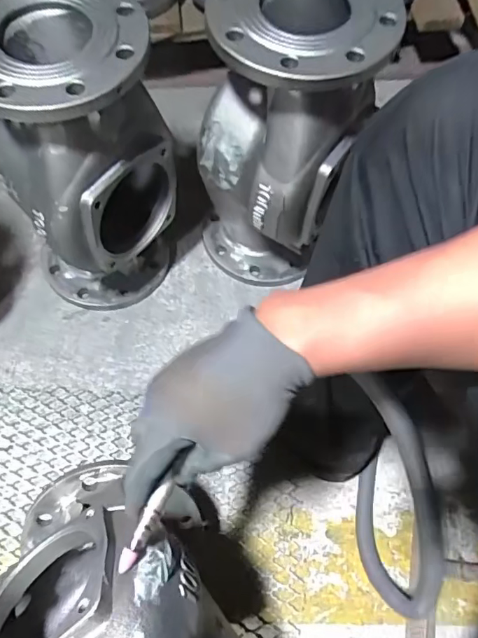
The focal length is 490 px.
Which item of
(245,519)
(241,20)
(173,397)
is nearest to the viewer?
(173,397)

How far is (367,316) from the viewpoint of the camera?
302 mm

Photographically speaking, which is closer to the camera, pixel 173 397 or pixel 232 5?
pixel 173 397

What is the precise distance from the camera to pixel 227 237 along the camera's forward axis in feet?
2.894

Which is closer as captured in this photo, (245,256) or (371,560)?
(371,560)

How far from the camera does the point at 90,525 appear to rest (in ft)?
1.333

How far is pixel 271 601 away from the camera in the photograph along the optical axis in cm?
60.1

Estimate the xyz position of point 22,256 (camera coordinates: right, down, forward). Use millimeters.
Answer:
(-377, -104, 865)

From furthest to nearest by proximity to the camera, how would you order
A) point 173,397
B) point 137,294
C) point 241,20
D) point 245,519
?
point 137,294 > point 245,519 > point 241,20 > point 173,397

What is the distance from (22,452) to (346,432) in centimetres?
45.8

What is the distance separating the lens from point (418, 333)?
0.306m

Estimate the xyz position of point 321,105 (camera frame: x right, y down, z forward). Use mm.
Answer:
(93, -241, 640)

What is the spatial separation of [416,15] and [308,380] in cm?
98.9

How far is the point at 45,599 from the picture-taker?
45.7 cm

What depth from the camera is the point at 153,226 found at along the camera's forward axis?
74.7cm

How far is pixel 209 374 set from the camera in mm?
308

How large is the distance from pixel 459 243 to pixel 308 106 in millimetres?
372

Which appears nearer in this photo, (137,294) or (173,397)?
(173,397)

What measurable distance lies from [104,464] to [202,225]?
0.520 m

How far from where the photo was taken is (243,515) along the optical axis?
66.2 cm

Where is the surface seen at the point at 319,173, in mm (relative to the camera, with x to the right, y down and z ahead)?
(96, -171, 657)

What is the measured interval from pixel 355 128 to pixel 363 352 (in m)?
0.431

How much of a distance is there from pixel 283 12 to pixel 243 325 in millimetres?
475
